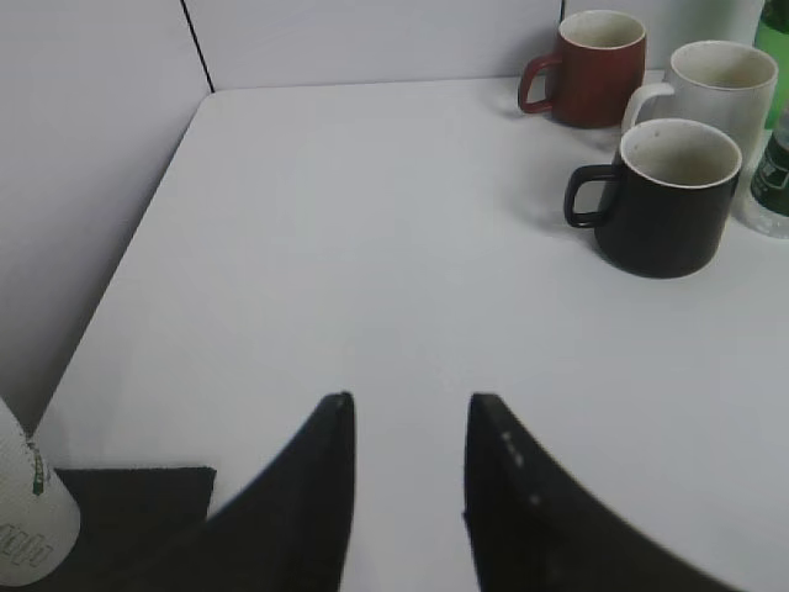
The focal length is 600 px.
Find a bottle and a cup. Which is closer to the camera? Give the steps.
Bottle: pixel (40, 512), depth: about 31.2 cm
Cup: pixel (658, 222), depth: about 41.7 cm
Depths: 31.2 < 41.7
Answer: bottle
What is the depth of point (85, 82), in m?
0.52
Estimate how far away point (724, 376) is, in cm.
39.2
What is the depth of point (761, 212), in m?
0.47
